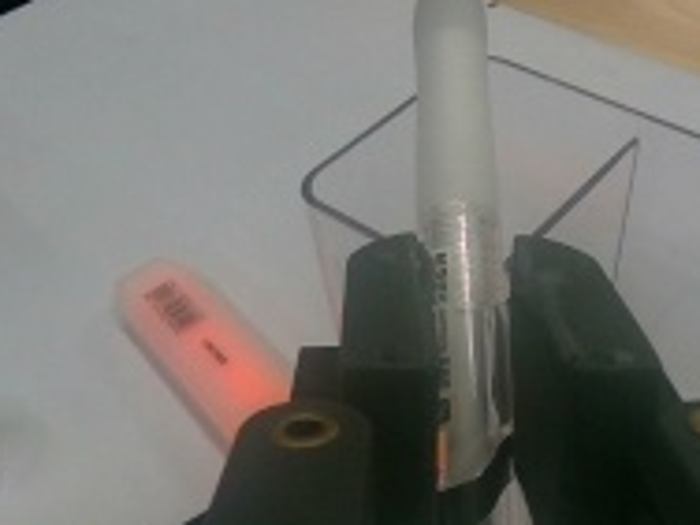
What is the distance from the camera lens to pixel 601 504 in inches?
3.06

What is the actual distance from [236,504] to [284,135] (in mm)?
293

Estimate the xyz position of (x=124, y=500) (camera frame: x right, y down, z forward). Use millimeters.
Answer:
(-64, 68, 232)

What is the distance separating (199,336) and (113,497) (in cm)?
5.2

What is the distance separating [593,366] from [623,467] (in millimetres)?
11

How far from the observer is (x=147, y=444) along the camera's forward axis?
24.5 centimetres

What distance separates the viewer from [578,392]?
0.075 m

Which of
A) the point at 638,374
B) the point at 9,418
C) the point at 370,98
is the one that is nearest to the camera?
the point at 638,374

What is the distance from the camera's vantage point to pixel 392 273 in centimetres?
9.7

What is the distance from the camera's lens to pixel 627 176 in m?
0.173

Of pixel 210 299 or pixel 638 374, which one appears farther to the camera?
pixel 210 299

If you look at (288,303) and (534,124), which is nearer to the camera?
(534,124)

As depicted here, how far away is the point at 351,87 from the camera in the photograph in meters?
0.367

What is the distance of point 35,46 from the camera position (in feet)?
1.392

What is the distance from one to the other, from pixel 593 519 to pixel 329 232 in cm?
9.4

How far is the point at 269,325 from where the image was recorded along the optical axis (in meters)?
0.273

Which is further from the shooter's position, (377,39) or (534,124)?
(377,39)

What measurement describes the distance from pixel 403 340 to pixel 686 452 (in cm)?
3.0

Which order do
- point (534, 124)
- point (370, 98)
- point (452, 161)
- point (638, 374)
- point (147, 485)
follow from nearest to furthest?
point (638, 374) → point (452, 161) → point (534, 124) → point (147, 485) → point (370, 98)

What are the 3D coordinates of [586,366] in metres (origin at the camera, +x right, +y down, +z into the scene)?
(0.022, 0.010, 0.075)

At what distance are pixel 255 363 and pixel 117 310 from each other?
70 millimetres

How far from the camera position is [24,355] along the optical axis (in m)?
0.276

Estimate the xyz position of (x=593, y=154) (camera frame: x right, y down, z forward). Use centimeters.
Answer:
(5.5, -2.4, 18.0)
